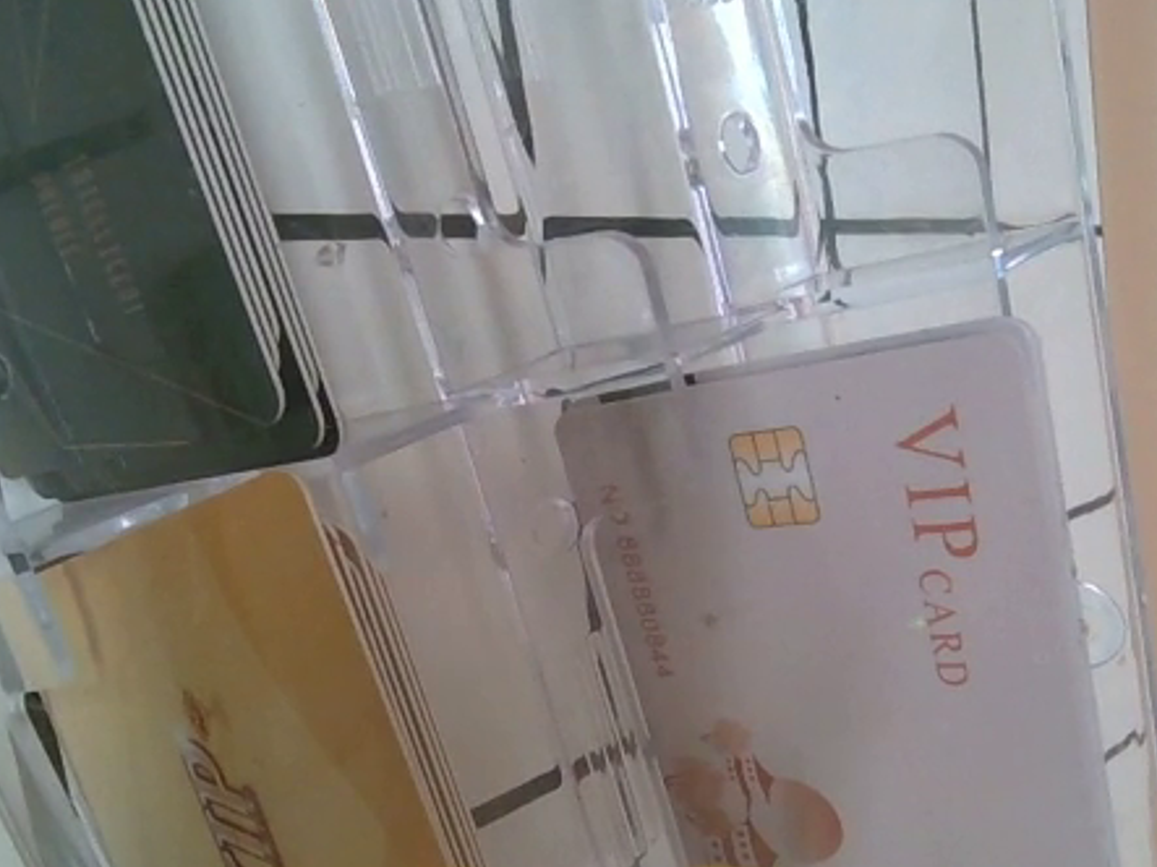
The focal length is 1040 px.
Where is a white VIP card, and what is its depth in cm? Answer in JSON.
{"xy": [829, 536], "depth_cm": 11.4}
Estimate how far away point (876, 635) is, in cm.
11.6
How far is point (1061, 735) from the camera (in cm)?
11.0
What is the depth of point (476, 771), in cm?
17.6
